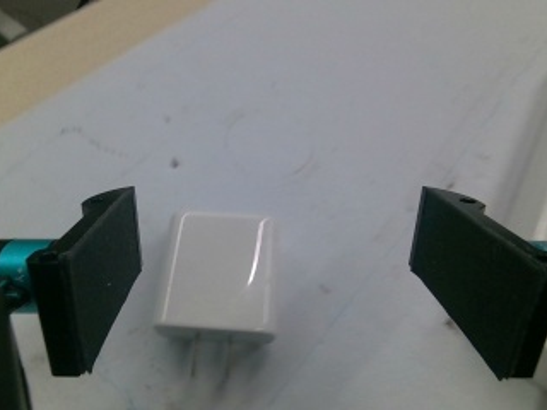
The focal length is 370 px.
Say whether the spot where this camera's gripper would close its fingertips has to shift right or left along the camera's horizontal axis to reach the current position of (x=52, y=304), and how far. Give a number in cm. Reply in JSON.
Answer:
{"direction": "left", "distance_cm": 4.3}

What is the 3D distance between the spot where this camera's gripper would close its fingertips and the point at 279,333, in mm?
55

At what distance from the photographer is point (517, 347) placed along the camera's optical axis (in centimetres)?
7.5

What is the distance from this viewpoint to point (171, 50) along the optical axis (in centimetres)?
22.3

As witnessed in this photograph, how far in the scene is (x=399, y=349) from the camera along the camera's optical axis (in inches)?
5.83

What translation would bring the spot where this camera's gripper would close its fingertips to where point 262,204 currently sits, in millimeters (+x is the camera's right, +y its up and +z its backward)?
(-6, 7, -61)

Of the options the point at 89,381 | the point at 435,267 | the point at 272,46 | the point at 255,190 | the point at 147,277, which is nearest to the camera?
the point at 435,267

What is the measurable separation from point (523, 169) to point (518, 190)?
0.016 metres

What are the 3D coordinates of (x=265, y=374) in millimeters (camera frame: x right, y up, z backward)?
(-3, -63, -137)

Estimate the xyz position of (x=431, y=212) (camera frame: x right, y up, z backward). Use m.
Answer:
(0.042, -0.002, -0.103)

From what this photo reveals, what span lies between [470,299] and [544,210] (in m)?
0.108

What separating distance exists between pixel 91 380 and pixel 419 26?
0.941 feet

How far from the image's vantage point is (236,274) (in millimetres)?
141

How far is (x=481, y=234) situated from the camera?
84 mm

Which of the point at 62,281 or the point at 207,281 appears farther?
the point at 207,281

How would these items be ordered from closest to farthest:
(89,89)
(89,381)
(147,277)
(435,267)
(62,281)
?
(62,281) → (435,267) → (89,381) → (147,277) → (89,89)

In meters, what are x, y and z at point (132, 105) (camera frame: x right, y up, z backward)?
(-0.078, 0.055, -0.197)

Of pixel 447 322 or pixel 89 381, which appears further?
pixel 447 322

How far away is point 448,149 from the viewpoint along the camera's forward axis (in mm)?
207

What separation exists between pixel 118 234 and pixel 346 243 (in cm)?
10.7

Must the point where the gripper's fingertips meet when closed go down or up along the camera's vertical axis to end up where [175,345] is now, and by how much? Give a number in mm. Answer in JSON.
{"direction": "down", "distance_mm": 47}

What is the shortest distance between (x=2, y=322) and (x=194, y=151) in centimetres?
13.8

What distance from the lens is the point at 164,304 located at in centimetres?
13.2

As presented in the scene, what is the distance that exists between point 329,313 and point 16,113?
18.7 cm

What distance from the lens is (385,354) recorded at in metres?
0.146

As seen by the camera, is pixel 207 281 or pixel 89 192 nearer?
pixel 207 281

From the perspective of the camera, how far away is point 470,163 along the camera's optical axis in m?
0.203
